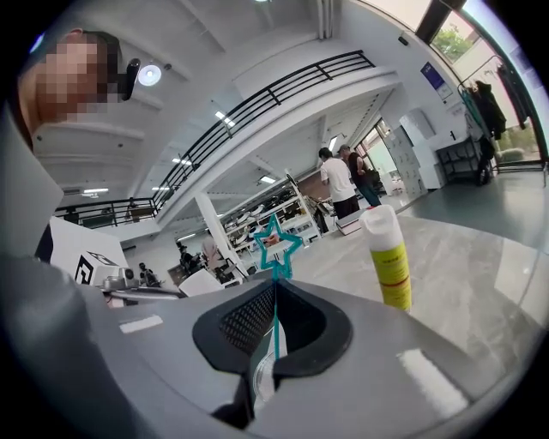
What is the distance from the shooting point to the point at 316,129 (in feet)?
9.972

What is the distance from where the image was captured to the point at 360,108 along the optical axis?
255.2 centimetres

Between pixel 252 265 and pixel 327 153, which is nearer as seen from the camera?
pixel 327 153

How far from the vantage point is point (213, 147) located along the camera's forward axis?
2825mm

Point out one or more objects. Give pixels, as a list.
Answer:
- star stick (275, 273)

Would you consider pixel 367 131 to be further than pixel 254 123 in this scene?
Yes

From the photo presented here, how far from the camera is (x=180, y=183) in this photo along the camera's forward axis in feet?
10.888

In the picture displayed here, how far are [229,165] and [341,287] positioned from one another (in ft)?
9.072

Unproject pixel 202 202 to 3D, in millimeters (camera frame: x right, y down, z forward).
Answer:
(-1768, -335, 2873)

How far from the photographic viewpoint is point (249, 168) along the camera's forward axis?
3.575m

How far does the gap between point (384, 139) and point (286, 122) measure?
2759 millimetres

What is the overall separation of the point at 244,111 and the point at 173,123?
285.4 cm

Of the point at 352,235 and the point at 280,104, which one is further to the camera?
the point at 280,104

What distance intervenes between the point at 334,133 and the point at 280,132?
256.6 centimetres

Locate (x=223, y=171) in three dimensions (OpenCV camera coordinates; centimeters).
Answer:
(-111.9, -96.9, 255.5)

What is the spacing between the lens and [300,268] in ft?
2.037

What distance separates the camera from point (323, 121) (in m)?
2.470

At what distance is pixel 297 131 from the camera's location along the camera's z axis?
2795 millimetres
